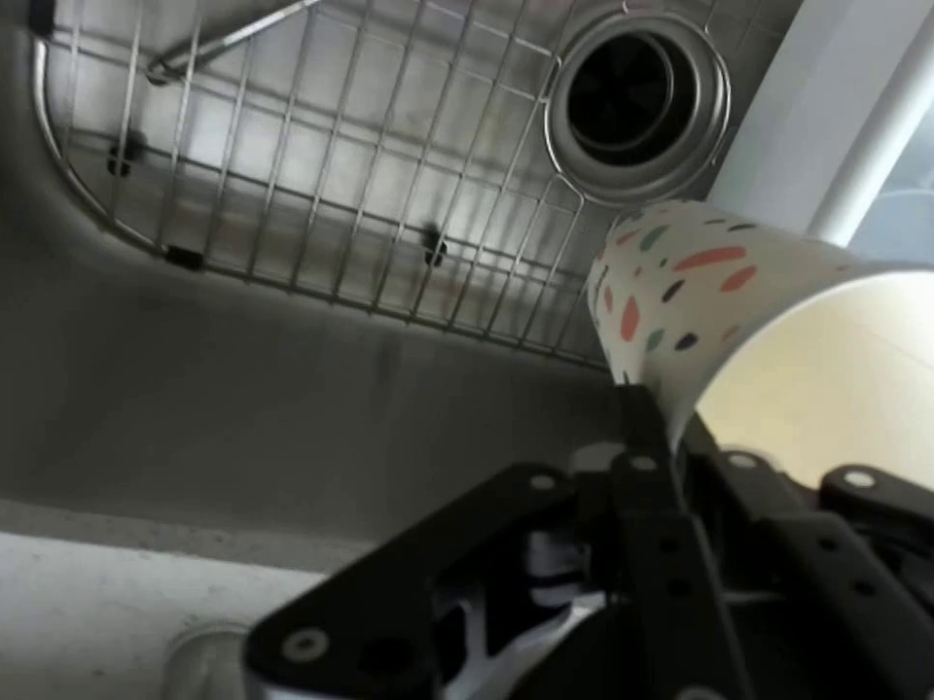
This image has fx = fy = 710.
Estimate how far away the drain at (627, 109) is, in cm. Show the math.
Actual size ~ 12.0 cm
Endpoints: (547, 109), (728, 109)
Size in the image = 728 - 547 = 181 px
Depth = focal length * actual size / size in the image = 710 * 12.0 / 181 = 47.1 cm
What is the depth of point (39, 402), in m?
0.32
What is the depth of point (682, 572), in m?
0.09
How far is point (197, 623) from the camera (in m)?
0.30
